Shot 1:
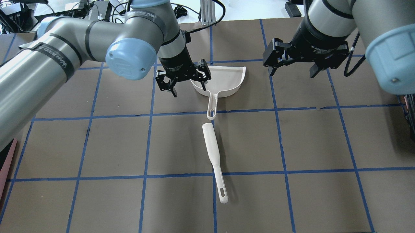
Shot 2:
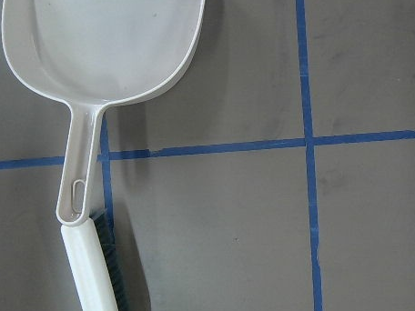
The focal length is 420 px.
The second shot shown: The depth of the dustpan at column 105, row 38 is 52 centimeters.
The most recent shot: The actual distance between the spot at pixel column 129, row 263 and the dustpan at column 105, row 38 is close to 27 centimeters.
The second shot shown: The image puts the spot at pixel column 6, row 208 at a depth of 53 centimeters.
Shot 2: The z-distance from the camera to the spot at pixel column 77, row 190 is 45 centimeters.
